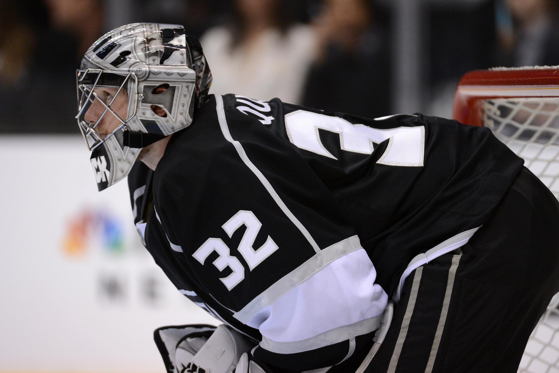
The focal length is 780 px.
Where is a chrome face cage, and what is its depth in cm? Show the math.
Position in the image: (92, 96)
Edge pixels: (89, 149), (112, 70)
Size in pixels = sqrt((112 - 89)**2 + (149 - 70)**2) = 82 px
Physical size ~ 15.8 cm
Distance = focal length * physical size / size in pixels = 780 * 15.8 / 82 = 150.3 cm
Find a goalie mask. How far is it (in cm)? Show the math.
Position in the image: (137, 93)
Edge pixels: (92, 165), (180, 25)
Size in pixels = sqrt((180 - 92)**2 + (165 - 25)**2) = 165 px
Physical size ~ 31.4 cm
Distance = focal length * physical size / size in pixels = 780 * 31.4 / 165 = 148.4 cm
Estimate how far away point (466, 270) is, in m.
1.41
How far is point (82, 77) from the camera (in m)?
1.49
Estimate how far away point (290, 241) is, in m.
1.37
